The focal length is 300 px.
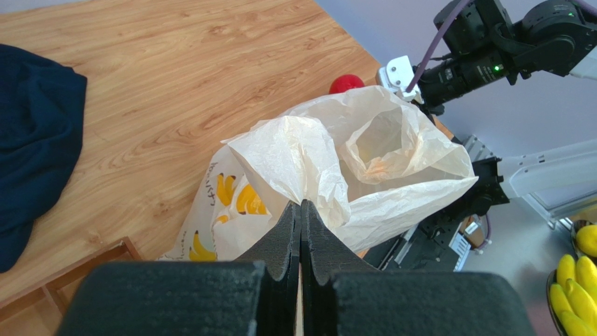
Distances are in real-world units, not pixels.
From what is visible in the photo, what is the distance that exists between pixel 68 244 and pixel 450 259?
2.079 ft

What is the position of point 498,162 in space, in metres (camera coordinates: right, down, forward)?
(0.360, -0.016, 0.552)

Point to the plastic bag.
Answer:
(392, 161)

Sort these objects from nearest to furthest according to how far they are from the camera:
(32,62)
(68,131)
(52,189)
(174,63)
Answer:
(52,189) < (68,131) < (32,62) < (174,63)

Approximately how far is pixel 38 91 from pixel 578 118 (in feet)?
3.375

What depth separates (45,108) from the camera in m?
0.397

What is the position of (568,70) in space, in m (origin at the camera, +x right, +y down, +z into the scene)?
(0.319, -0.121, 0.359)

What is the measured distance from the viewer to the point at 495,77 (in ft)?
1.304

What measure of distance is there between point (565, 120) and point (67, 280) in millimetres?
990

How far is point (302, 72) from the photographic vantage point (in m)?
0.709

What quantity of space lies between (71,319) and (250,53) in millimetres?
704

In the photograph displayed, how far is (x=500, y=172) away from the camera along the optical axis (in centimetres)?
54.0

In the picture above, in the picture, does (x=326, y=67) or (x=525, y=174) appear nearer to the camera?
(x=525, y=174)

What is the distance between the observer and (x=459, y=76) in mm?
417

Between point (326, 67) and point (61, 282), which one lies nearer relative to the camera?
point (61, 282)

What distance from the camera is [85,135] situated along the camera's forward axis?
45.0cm

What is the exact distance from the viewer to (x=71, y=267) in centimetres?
33.5

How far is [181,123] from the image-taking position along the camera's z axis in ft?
1.713
